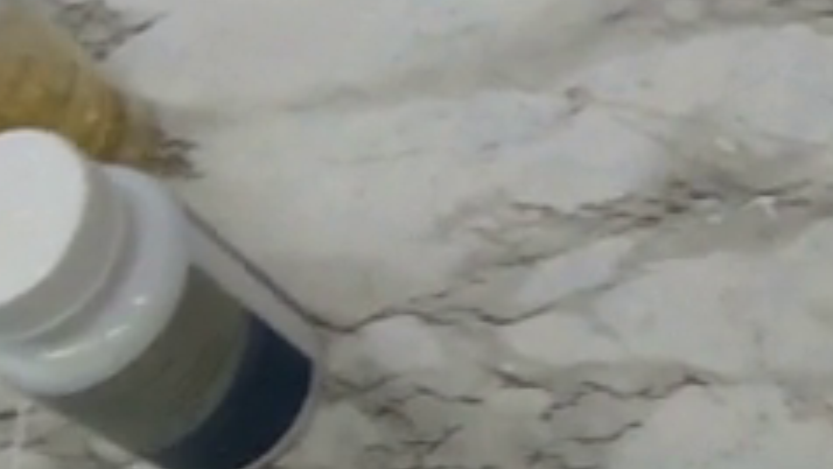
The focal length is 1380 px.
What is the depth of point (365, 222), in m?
0.339
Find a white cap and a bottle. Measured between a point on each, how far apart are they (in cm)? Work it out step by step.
White cap: at (22, 222), depth ~ 25.2 cm
Bottle: at (106, 306), depth ~ 25.8 cm
Offset across the image ~ 2.0 cm
Depth offset = 25.8 - 25.2 = 0.6 cm
Total distance = sqrt(offset across the image**2 + depth offset**2) = sqrt(2.0**2 + 0.6**2) = 2.1 cm
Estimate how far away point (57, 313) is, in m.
0.252
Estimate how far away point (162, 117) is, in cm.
37.1
